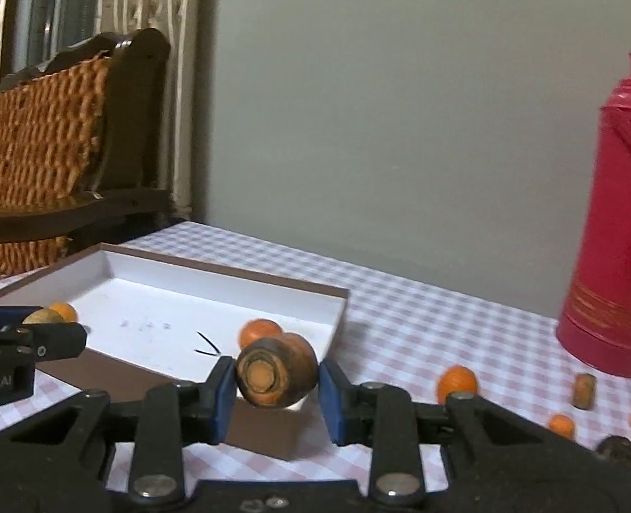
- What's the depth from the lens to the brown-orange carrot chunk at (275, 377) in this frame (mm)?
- Approximately 128 millimetres
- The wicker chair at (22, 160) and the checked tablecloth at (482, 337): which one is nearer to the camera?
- The checked tablecloth
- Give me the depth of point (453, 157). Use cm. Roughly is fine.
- Approximately 58 centimetres
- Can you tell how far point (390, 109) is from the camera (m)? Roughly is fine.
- Approximately 0.61 metres
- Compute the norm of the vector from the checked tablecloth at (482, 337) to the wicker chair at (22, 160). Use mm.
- Approximately 1066 millimetres
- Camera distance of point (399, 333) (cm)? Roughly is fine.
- Approximately 45 centimetres
